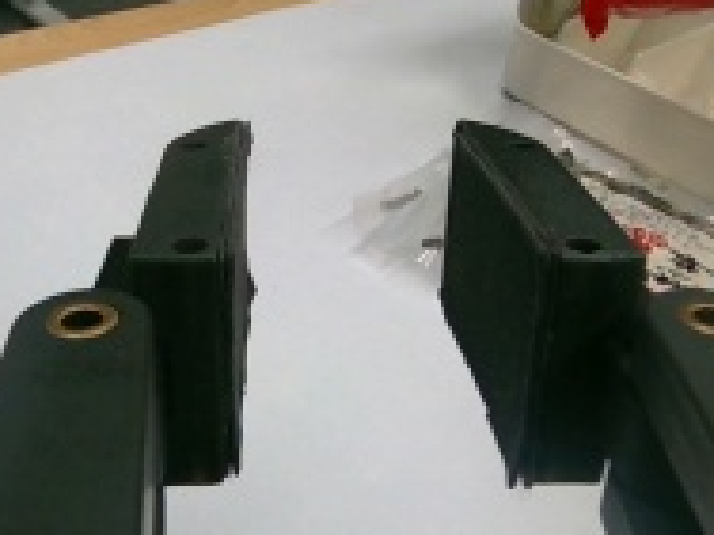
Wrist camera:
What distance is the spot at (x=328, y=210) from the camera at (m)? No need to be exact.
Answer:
0.41 meters.
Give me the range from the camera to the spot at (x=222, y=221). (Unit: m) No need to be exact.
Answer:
0.09 meters.
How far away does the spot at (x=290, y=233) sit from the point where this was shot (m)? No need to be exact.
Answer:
0.38 meters.
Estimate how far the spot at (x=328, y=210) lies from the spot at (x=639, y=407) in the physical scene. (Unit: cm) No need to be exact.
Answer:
33 centimeters.
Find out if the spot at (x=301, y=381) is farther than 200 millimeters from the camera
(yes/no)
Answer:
Yes.
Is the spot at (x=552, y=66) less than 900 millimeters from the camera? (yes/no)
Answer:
Yes.
